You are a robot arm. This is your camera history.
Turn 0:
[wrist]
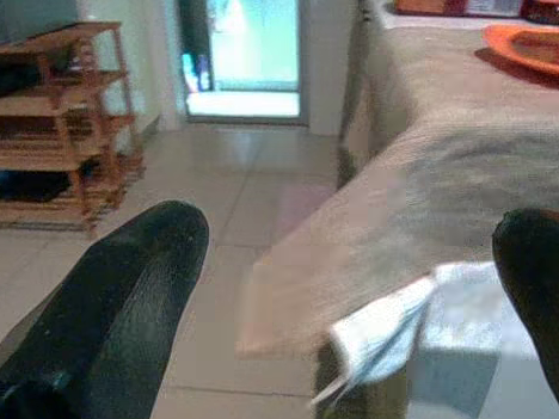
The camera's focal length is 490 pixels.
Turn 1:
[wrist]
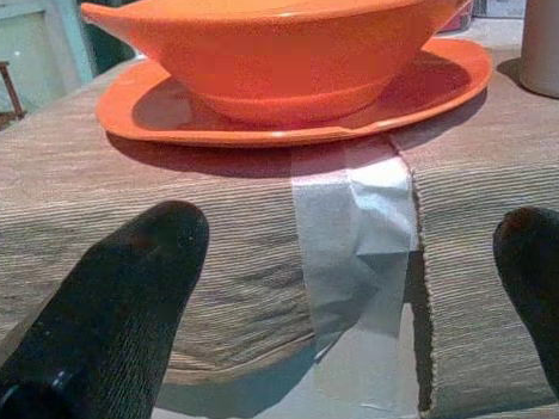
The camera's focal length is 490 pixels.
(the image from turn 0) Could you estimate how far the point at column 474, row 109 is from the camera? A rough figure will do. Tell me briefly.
Close to 11 in.
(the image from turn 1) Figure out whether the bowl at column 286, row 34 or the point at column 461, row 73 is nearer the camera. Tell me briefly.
The bowl at column 286, row 34, it seems.
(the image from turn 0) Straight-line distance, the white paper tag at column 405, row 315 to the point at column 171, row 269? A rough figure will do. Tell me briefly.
Looks like 9 in.
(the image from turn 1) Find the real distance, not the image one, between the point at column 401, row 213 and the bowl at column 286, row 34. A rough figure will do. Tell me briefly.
approx 3 in
